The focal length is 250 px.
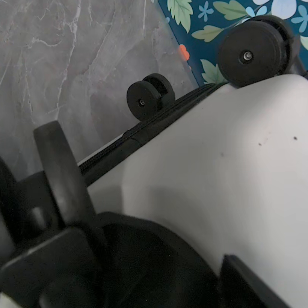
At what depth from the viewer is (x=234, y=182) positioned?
0.408ft

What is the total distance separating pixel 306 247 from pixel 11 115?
0.285 m

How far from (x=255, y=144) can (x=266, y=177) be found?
0.015 meters

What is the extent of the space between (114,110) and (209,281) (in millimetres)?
292

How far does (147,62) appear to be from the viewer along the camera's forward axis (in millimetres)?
425

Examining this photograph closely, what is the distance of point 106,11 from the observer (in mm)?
390

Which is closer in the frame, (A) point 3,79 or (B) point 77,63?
(A) point 3,79

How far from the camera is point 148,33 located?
440 millimetres

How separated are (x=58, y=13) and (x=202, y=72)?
27.5 centimetres

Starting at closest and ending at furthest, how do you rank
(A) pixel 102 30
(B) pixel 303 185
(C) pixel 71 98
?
(B) pixel 303 185
(C) pixel 71 98
(A) pixel 102 30

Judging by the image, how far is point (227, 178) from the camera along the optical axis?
12.4 centimetres

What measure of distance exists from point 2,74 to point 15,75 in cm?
1.6

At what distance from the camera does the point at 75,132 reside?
1.048 ft

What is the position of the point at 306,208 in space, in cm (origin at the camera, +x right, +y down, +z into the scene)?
(7.4, 2.5, 14.7)

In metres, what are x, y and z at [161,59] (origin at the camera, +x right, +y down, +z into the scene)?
(0.012, -0.158, 0.446)

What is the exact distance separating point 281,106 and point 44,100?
0.257 meters

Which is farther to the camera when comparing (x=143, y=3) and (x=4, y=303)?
(x=143, y=3)

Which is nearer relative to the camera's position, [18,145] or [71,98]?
[18,145]

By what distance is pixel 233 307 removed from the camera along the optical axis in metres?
0.095

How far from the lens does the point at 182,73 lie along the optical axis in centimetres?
47.6

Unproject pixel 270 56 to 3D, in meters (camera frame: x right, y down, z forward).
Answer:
(0.094, -0.077, 0.225)

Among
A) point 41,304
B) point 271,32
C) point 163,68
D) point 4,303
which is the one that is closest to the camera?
point 41,304

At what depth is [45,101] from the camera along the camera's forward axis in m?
0.302
